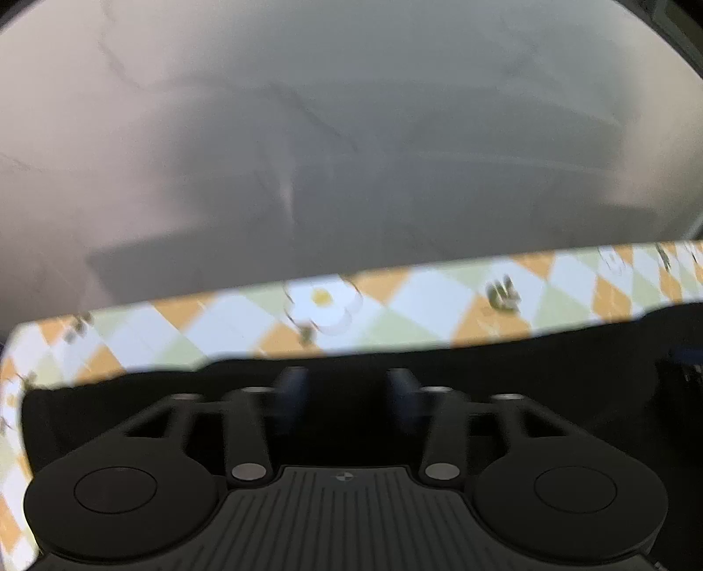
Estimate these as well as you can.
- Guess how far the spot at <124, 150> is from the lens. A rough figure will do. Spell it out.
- twenty-nine centimetres
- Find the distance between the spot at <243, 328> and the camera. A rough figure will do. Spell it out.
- twenty-three centimetres
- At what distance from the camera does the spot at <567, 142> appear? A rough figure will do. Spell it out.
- thirty-eight centimetres
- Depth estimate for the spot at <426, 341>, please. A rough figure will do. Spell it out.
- twenty-three centimetres
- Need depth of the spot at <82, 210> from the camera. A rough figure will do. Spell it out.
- thirty-four centimetres
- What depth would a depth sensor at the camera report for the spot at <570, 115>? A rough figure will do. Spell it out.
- thirty-four centimetres
